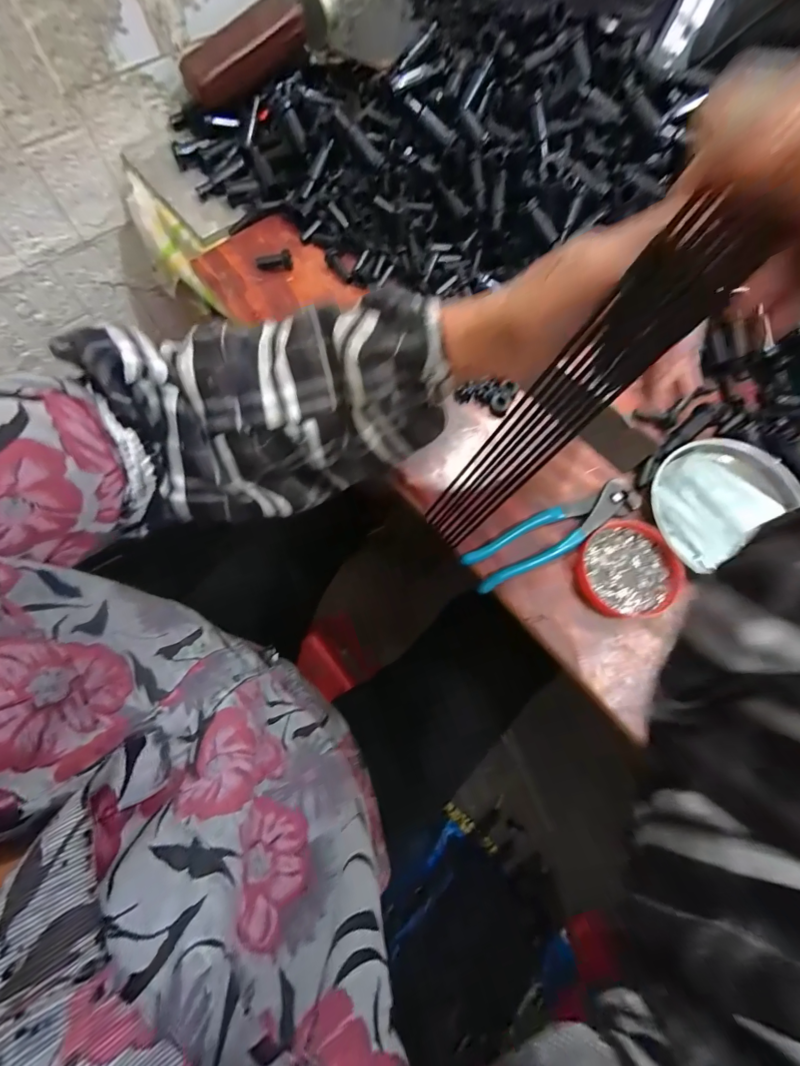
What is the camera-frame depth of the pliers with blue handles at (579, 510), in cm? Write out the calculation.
Edges: (469, 567), (632, 485)
True size across the view ~ 15.8 cm
Size in pixels = sqrt((632 - 469)**2 + (567 - 485)**2) = 182 px
Focal length ~ 390 px
Distance = focal length * true size / size in pixels = 390 * 15.8 / 182 = 33.9 cm
